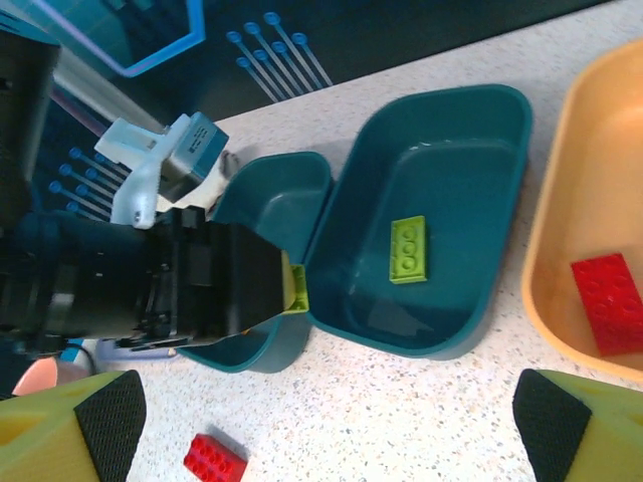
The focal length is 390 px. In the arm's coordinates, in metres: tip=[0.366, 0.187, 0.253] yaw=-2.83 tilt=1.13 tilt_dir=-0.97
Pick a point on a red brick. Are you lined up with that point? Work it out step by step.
Red brick: pixel (608, 301)
Where the gripper would land if it went straight down: (515, 465)
Error right in the image ≈ 0.084 m
Error up in the image ≈ 0.089 m
Image right, in the arm's axes = (cos(yaw), sin(yaw)) = (cos(-2.83), sin(-2.83)) = (-0.952, -0.307)
Image up, in the arm's axes = (-sin(yaw), cos(yaw)) = (0.307, -0.952)
Move = error right · image right + error up · image up = 0.084 · (-0.952, -0.307) + 0.089 · (0.307, -0.952) = (-0.053, -0.111) m
New position = tip + move = (0.366, 0.187) + (-0.053, -0.111) = (0.313, 0.076) m
Distance to move = √((-0.053)² + (-0.111)²) = 0.123 m
Lined up (within 0.02 m)? 0.123 ≥ 0.02, so no
